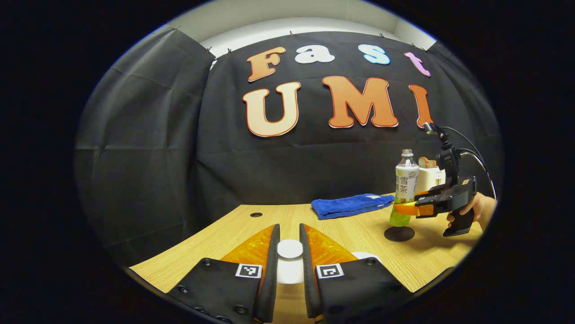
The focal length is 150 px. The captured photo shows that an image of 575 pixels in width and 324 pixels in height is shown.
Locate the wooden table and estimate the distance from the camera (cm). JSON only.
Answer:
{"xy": [350, 229], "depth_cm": 40.4}

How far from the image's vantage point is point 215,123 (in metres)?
0.778

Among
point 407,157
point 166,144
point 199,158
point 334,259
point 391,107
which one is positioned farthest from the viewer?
point 199,158

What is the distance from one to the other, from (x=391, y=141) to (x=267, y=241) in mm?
751

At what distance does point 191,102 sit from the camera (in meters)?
0.674

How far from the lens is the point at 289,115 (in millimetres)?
695

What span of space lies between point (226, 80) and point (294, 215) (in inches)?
41.20

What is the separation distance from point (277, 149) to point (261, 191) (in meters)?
0.269

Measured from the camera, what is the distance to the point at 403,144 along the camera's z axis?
0.561 meters

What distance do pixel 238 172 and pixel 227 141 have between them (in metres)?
0.211

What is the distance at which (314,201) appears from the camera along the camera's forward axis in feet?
2.142

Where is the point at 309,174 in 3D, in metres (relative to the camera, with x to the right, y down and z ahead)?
(0.110, 0.060, 0.697)

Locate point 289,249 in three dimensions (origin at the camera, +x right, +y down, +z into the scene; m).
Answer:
(0.002, 0.080, 0.098)

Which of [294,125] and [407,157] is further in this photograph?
[294,125]

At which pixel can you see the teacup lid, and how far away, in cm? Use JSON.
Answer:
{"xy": [289, 248], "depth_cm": 10.0}

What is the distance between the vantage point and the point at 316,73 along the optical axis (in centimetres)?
64.4

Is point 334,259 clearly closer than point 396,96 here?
Yes

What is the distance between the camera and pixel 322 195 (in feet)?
2.302

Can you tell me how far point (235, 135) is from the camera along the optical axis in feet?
2.508
